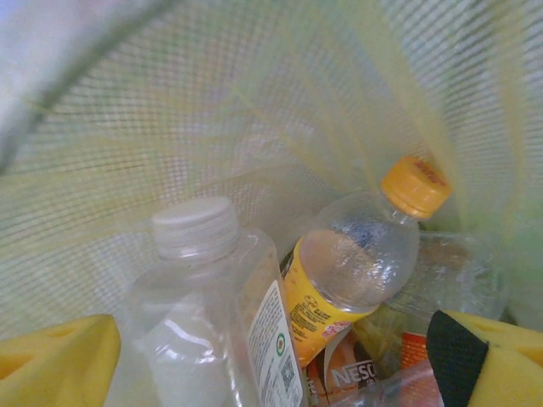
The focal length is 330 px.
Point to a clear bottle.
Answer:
(204,315)

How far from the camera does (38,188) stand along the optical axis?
0.380ft

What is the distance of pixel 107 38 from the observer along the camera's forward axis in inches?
3.85

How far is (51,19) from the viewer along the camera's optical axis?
0.10 m

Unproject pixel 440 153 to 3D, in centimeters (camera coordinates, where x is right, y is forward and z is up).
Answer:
(7.7, 14.8, 2.3)

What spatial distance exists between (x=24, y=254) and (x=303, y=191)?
15.2cm

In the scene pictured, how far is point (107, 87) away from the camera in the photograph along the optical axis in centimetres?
10.8

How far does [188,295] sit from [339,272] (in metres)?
0.08

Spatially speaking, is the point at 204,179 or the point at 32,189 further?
the point at 204,179

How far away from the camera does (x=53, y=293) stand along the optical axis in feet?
0.44

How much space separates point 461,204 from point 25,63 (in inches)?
7.65

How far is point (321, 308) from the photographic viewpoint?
19.3cm

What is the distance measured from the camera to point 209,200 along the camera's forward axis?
0.17 m

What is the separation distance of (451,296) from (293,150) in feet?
0.44

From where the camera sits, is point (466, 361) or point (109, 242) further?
point (109, 242)

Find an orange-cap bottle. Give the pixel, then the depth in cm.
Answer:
(365, 255), 17.6 cm

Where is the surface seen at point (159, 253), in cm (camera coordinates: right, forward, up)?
(-5.2, 16.0, -2.3)

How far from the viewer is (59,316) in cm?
13.8

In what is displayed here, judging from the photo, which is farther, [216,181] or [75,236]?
[216,181]
